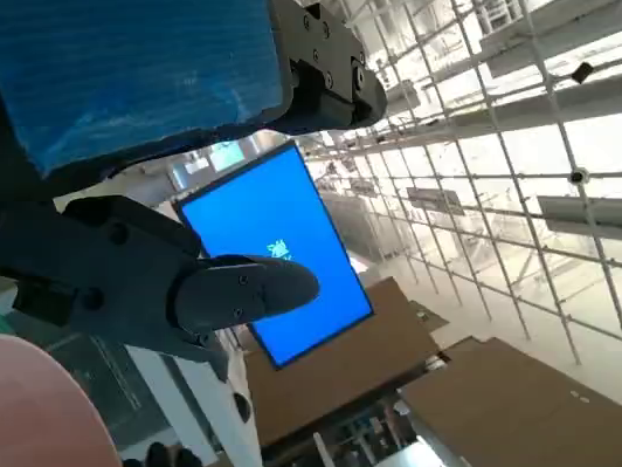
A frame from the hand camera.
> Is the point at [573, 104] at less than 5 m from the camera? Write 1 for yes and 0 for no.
1
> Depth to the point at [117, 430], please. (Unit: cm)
The camera is 130.0 cm from the point at [117, 430].
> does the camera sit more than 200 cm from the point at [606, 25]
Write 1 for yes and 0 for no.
1
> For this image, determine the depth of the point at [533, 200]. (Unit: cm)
About 364.3 cm.
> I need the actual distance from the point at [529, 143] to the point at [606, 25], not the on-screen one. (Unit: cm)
Around 111.4 cm.
